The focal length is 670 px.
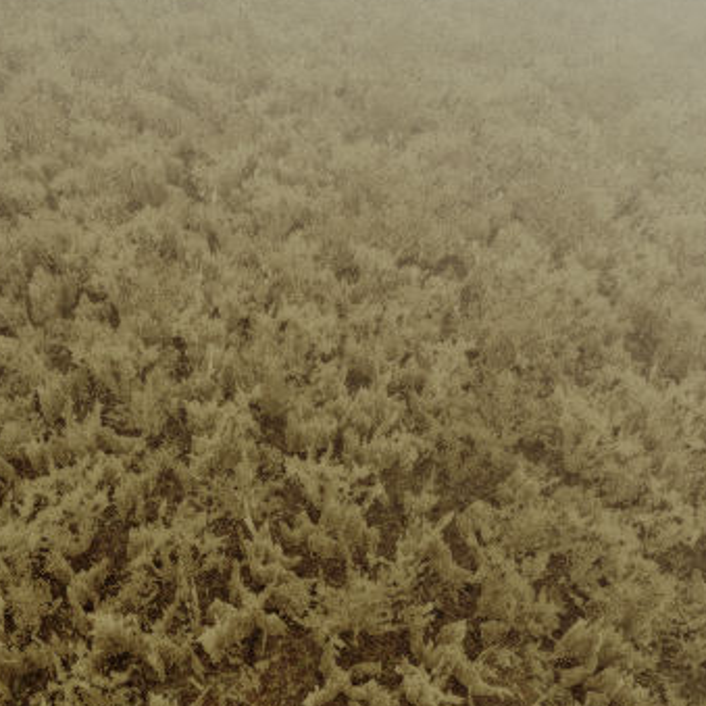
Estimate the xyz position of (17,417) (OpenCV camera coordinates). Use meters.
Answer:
(-2.32, 0.44, 4.43)

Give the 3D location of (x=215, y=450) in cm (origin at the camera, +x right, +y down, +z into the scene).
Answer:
(-98, 69, 465)

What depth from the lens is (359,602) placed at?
364cm

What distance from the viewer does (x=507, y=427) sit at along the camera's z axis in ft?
16.0

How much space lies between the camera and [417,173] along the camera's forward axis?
717 centimetres

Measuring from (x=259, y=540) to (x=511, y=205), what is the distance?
16.6 ft

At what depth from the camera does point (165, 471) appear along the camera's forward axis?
15.4ft

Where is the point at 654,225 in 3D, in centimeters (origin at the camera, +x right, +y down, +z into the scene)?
(287, -122, 664)

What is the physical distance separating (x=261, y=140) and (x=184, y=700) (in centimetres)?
553

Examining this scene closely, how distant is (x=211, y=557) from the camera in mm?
3987

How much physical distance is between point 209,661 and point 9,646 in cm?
116

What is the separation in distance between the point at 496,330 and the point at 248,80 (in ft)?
18.2

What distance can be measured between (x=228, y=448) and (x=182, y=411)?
678 millimetres

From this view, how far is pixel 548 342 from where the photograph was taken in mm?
5558

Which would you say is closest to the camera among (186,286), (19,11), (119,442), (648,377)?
(119,442)

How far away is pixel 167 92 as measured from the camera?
851 centimetres

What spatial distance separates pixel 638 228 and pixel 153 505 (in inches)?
218

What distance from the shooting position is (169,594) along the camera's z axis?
4.06 m

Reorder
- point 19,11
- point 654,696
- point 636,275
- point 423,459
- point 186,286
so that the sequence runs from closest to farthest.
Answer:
point 654,696
point 423,459
point 186,286
point 636,275
point 19,11

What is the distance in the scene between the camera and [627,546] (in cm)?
409

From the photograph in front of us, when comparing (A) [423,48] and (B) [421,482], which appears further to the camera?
(A) [423,48]

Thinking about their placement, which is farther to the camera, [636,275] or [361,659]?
[636,275]

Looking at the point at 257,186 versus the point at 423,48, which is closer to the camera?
the point at 257,186
